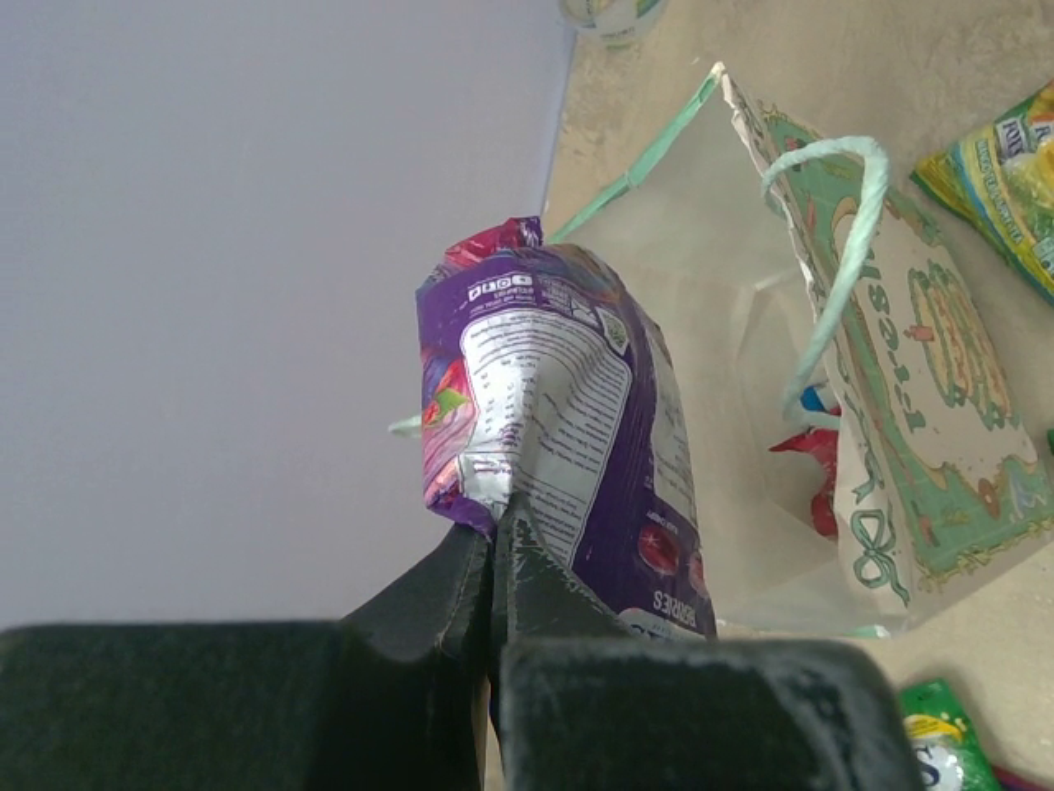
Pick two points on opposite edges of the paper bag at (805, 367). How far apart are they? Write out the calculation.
Actual size ≈ 20.0 cm
Edge pixels: (690, 102), (917, 622)
Size in the image = √((917 - 690)² + (622 - 102)²) = 567 px
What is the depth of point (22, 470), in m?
0.392
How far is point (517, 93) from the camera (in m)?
0.617
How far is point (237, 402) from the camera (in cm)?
47.9
